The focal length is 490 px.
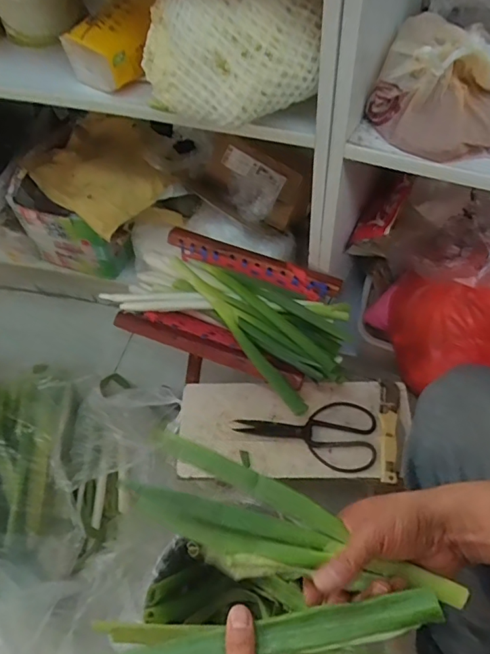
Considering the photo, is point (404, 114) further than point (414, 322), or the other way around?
point (414, 322)

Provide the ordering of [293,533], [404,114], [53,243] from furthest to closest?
[53,243], [404,114], [293,533]

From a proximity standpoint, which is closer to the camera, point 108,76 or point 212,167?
point 108,76

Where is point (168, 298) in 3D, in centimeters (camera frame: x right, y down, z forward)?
(-12.0, -4.5, 77.6)

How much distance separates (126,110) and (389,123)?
1.113ft

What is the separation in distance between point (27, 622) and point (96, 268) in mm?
649

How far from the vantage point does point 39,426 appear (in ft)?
2.990

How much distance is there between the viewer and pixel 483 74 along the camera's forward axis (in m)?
0.511

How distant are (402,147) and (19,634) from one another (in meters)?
0.859

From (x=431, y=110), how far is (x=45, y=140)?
34.34 inches

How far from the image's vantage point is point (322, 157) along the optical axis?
0.611 metres

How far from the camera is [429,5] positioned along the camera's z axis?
1.749ft

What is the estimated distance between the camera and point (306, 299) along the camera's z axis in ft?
2.544

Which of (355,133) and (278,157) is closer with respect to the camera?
(355,133)

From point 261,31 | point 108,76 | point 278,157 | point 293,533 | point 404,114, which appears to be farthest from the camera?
point 278,157

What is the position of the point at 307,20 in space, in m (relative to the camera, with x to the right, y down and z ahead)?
(0.064, -0.316, 0.509)

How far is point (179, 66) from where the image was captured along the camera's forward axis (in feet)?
1.743

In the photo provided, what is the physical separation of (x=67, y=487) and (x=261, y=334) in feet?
1.330

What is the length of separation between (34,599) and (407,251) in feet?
2.495

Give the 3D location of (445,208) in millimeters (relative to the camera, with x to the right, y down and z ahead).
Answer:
(302, -178, 745)

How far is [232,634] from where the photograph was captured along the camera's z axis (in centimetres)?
39.4

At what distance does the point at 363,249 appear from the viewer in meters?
0.883

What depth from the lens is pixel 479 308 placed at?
68.1cm
